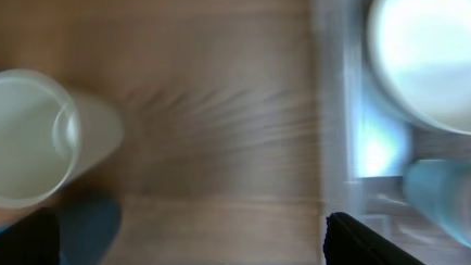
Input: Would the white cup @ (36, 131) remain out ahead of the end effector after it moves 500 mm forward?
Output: no
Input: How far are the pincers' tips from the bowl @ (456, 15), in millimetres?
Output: 370
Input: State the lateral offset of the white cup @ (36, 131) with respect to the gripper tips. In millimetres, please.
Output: 163 to the left
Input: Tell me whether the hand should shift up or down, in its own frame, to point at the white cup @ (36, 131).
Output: down
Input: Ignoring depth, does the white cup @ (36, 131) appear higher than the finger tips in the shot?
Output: yes
